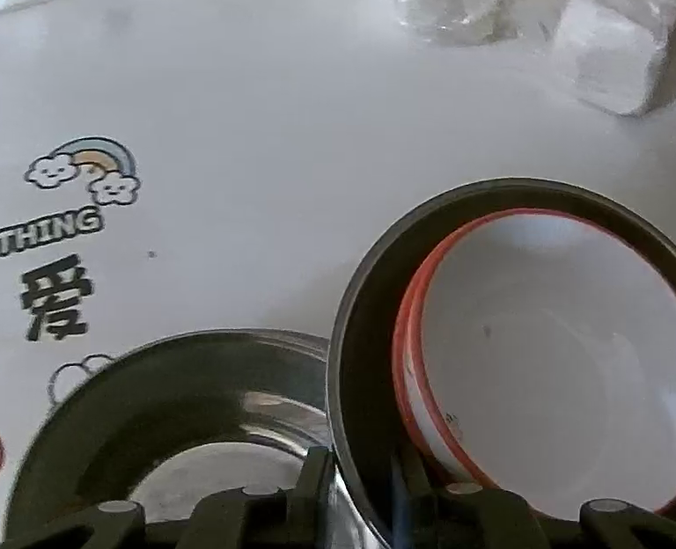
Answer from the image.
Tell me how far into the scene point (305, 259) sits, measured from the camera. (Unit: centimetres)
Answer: around 28.6 centimetres
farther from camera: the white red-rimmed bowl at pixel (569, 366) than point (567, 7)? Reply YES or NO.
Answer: NO
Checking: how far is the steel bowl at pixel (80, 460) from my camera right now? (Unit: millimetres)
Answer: around 206 millimetres
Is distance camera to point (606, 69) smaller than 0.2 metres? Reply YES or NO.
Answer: NO
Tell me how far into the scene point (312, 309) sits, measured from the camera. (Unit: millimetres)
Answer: around 275 millimetres
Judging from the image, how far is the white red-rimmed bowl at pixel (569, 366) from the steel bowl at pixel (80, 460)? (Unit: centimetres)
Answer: around 16.2 centimetres
